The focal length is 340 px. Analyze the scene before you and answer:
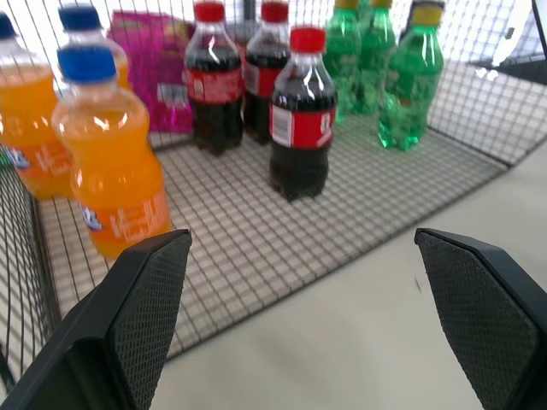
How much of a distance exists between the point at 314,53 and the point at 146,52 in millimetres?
261

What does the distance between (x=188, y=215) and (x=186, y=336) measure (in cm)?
12.3

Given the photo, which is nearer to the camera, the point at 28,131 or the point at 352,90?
the point at 28,131

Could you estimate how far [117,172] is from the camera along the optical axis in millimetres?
211

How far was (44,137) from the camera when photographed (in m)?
0.280

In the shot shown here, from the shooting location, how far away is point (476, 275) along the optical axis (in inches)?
2.95

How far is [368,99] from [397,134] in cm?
10.2

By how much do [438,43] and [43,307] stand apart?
437mm

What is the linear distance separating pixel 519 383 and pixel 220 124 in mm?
340

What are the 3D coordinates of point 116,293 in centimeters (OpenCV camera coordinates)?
(-3.1, 1.7, 6.6)

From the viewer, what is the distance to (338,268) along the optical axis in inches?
10.61

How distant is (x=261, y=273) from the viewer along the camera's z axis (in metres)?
0.263

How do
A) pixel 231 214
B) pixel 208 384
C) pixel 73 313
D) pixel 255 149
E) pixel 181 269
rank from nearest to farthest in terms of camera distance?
1. pixel 73 313
2. pixel 181 269
3. pixel 208 384
4. pixel 231 214
5. pixel 255 149

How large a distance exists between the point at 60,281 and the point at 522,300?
283 millimetres

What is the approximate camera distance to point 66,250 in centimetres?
27.4

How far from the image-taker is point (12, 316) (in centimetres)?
22.5

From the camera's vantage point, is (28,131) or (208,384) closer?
(208,384)

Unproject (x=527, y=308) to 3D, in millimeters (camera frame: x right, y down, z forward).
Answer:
(47, 19, 61)

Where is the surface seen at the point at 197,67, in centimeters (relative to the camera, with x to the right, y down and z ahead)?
(-7.4, -13.9, 32.6)

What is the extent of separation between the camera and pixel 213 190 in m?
0.344

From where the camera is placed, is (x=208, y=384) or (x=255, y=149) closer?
(x=208, y=384)

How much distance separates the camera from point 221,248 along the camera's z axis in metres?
0.282

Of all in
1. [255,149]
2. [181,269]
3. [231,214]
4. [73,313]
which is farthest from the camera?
[255,149]
